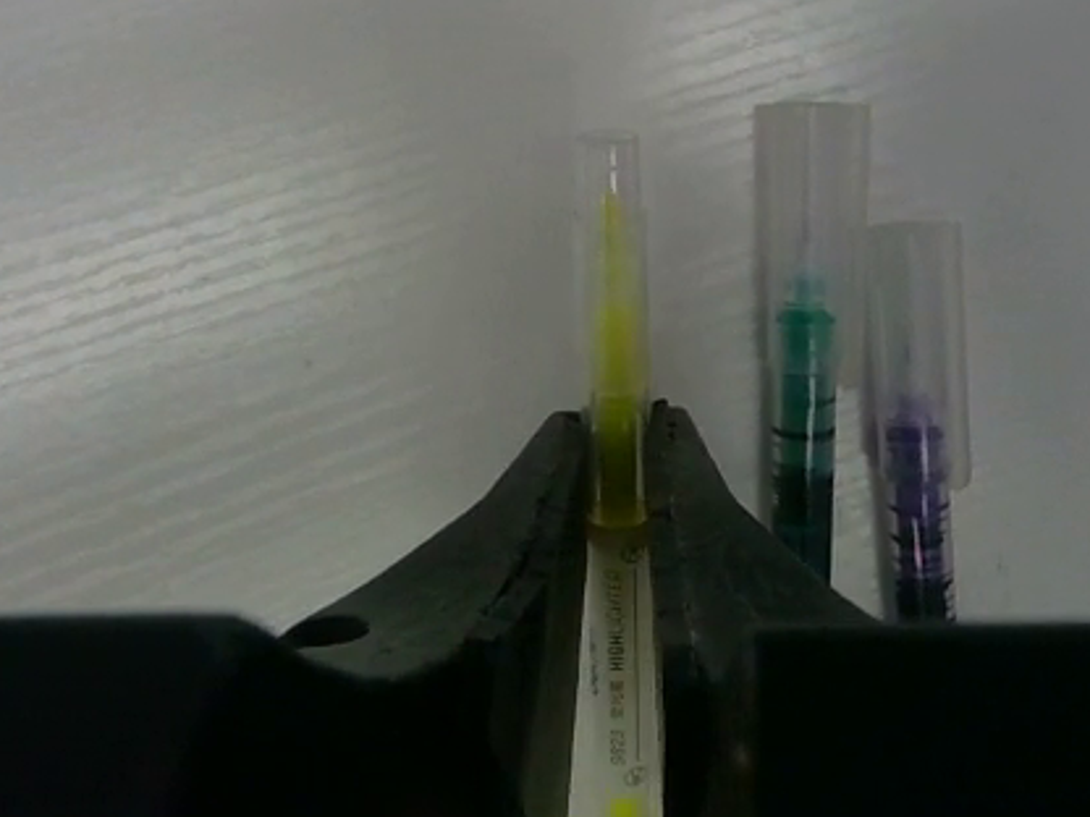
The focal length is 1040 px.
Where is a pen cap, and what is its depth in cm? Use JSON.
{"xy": [918, 318], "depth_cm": 16.1}
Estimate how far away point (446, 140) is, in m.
0.150
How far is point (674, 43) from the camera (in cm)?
15.0
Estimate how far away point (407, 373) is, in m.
0.156
